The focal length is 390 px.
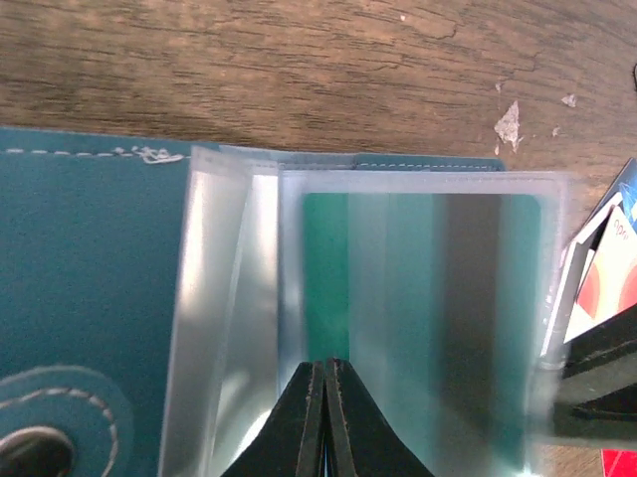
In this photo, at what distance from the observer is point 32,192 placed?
62 millimetres

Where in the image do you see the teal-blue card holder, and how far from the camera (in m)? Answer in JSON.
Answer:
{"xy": [90, 278], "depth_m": 0.068}

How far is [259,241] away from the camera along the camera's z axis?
3.64 inches

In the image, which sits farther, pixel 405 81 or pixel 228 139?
pixel 405 81

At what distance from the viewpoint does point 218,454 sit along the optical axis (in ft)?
0.292

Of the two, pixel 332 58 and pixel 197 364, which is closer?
pixel 197 364

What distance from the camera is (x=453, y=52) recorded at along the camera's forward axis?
127mm

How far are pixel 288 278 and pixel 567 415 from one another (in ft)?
0.226

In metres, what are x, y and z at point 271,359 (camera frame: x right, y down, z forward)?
(-0.013, 0.029, 0.096)

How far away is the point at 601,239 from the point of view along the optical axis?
0.186 m

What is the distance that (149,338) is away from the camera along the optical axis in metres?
0.074

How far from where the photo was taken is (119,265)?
2.76 inches

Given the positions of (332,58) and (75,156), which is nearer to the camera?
(75,156)

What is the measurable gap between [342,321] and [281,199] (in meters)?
0.035

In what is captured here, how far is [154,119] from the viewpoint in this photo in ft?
0.279

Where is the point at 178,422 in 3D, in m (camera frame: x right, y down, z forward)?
(-0.029, 0.037, 0.079)

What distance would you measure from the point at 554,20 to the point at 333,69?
0.355ft

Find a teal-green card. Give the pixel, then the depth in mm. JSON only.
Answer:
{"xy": [323, 268], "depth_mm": 100}

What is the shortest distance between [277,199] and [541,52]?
129mm
